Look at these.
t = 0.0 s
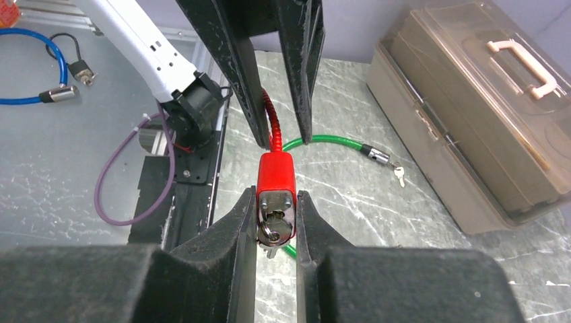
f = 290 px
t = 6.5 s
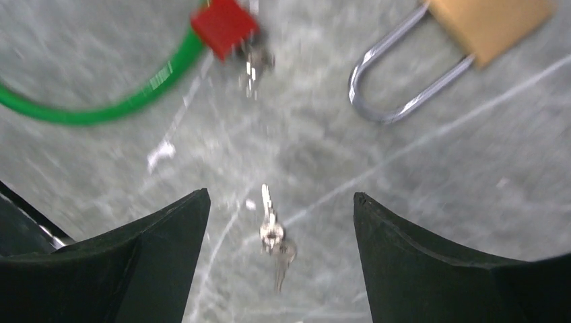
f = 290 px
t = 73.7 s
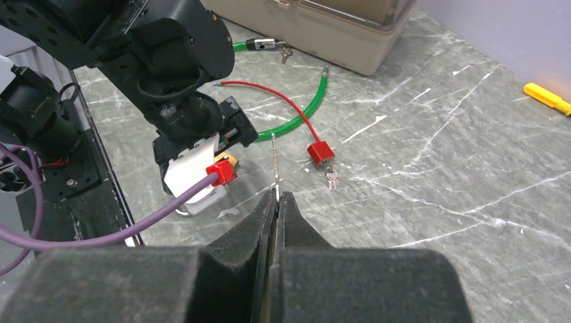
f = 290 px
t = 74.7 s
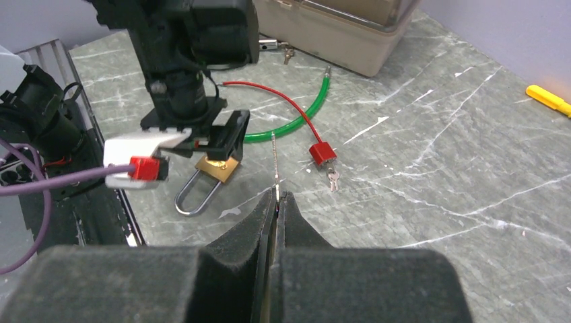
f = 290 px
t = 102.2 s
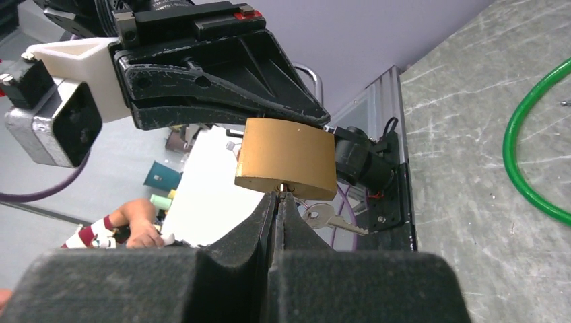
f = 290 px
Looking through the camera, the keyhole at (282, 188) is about 14 cm away.
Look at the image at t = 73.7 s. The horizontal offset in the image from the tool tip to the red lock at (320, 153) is 5 cm right.
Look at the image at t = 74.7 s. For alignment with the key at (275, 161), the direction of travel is left.
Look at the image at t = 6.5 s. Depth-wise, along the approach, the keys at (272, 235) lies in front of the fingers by 2 cm.
